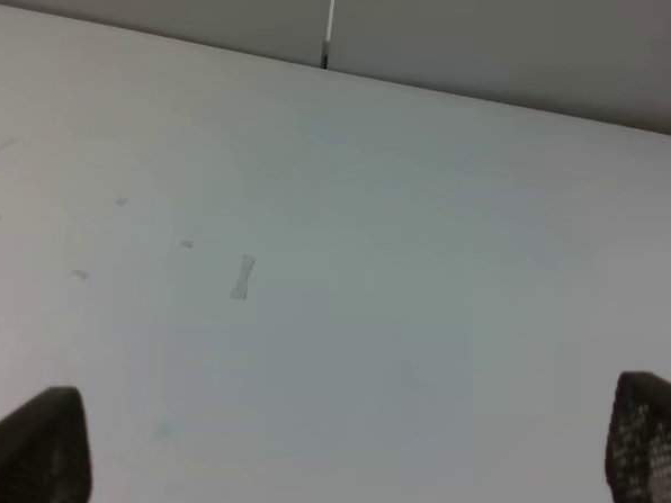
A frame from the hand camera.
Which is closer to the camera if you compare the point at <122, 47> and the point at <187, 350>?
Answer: point at <187, 350>
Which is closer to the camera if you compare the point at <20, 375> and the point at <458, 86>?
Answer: point at <20, 375>
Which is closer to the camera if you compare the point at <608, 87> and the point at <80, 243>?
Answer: point at <80, 243>
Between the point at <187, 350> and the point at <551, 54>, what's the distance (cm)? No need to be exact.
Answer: 45
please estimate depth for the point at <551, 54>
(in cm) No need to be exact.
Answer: 66
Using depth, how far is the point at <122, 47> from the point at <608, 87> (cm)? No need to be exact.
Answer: 47
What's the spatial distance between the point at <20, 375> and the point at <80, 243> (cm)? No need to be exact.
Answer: 11
